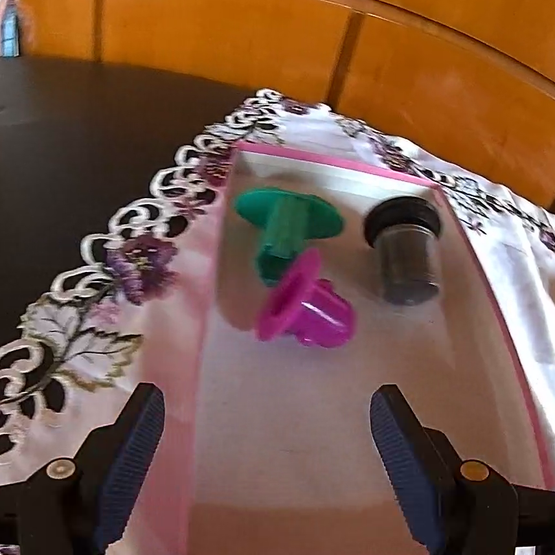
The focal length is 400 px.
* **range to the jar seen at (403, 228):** 24 cm
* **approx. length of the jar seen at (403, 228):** 7 cm
